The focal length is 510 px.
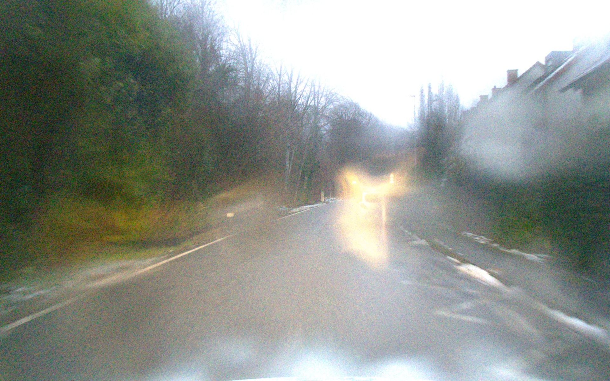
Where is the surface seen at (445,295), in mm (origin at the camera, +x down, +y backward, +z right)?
(1531, -7653, 2021)

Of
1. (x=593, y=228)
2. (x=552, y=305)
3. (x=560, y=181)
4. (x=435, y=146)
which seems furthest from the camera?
(x=435, y=146)

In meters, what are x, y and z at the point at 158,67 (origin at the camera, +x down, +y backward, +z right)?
(-2.84, -12.77, -3.78)

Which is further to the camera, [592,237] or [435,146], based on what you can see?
[435,146]

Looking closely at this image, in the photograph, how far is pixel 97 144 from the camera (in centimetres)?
1114

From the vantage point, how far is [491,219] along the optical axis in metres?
13.5

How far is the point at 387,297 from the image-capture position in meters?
7.46

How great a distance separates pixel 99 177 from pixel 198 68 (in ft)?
15.4

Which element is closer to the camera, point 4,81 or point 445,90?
point 4,81

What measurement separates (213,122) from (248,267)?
15.0 m

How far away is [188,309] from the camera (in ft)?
22.1

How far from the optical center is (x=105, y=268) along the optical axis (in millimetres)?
9503

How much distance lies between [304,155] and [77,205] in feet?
147

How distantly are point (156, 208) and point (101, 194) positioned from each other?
19.6 feet

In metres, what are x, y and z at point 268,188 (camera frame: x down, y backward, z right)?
(0.05, -43.61, -3.54)

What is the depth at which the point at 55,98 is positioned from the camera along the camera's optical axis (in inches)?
378

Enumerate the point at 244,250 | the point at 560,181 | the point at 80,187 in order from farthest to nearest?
the point at 244,250, the point at 80,187, the point at 560,181

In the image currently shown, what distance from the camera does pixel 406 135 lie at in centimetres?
3906

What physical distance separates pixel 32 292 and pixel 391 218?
54.4ft

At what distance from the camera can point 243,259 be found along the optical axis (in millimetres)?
11260

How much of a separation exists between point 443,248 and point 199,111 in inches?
444

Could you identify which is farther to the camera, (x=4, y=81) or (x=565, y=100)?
(x=565, y=100)

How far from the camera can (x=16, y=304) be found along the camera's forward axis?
6.45 meters
